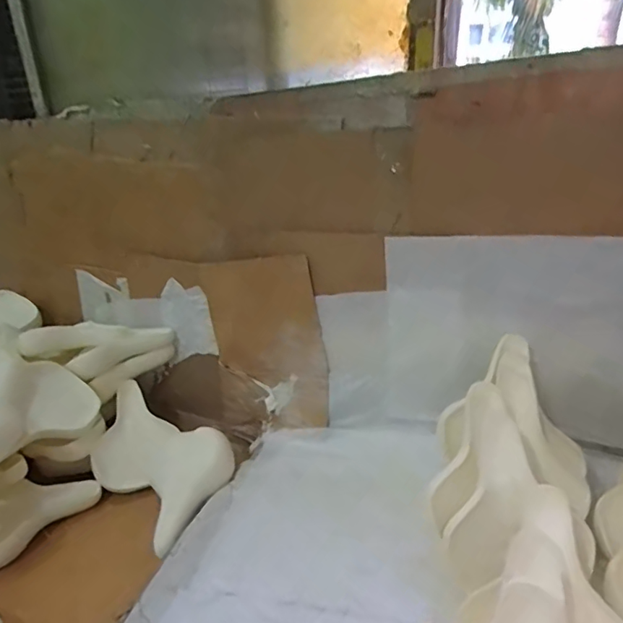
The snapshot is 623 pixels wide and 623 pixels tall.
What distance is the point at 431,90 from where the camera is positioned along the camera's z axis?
33.78 inches

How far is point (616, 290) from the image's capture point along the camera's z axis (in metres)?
0.827

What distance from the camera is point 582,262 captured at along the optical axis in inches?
32.67

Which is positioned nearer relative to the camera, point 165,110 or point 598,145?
point 598,145

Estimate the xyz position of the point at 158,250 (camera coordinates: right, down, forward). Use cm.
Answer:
(-37.7, -15.1, 124.4)

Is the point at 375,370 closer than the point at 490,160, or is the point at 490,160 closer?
the point at 490,160

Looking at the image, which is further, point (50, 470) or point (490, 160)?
point (50, 470)

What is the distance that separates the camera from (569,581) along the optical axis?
0.608m

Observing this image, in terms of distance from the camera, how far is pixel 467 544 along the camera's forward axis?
0.683 metres

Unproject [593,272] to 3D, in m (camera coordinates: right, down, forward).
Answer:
(0.464, -0.065, 0.829)

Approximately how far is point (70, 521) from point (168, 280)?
0.568 meters

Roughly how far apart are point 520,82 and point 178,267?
32.23 inches

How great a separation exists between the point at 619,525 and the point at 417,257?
52.3 centimetres

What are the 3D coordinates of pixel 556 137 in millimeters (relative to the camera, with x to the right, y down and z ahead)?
(393, -279, 809)

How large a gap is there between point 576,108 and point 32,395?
116.6 cm

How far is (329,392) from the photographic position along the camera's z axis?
109.3 centimetres

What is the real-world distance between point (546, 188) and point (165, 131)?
0.793m

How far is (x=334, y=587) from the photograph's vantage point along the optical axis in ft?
2.482

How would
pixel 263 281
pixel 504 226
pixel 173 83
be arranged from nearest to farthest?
pixel 504 226
pixel 263 281
pixel 173 83

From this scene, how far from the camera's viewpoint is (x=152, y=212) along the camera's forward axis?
115.8 centimetres

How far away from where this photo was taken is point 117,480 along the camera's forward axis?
111.9 cm

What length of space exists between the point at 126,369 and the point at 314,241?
589 mm

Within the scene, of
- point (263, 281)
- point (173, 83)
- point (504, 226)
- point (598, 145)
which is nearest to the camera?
point (598, 145)
